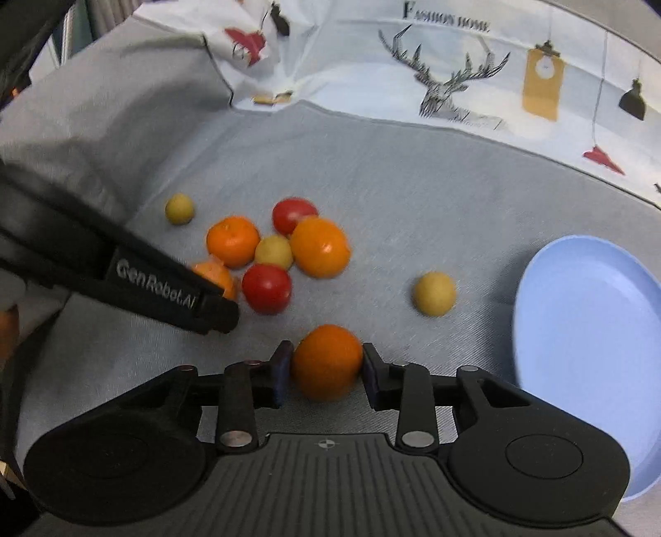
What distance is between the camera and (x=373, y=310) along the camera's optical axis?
0.627 feet

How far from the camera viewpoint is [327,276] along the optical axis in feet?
0.648

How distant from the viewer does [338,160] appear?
0.280 m

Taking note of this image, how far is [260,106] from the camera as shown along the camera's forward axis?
0.364m

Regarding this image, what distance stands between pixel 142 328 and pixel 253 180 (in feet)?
0.527

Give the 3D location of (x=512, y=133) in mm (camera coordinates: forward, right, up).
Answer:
(306, 231, 180)

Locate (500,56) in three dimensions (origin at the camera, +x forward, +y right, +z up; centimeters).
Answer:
(30.7, 24.8, 31.7)

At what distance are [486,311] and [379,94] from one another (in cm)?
32.3

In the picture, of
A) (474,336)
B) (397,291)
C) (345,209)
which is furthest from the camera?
(345,209)

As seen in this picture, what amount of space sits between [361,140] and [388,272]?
0.166 m

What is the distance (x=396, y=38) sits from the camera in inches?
13.55

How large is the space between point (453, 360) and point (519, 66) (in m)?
0.429

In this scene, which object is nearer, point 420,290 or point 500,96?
point 420,290

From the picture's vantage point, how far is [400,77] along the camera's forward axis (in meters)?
0.377

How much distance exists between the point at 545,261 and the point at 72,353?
36.5 centimetres

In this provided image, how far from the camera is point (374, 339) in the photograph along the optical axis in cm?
18.0

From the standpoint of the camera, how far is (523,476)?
0.132ft

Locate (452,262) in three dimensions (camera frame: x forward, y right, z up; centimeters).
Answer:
(20.9, 8.9, 1.1)

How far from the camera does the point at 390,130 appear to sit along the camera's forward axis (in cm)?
30.9

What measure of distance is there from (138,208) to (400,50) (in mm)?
413

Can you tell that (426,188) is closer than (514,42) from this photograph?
Yes

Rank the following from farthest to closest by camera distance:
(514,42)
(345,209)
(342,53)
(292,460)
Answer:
(342,53), (514,42), (345,209), (292,460)

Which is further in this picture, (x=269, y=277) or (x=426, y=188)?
(x=426, y=188)
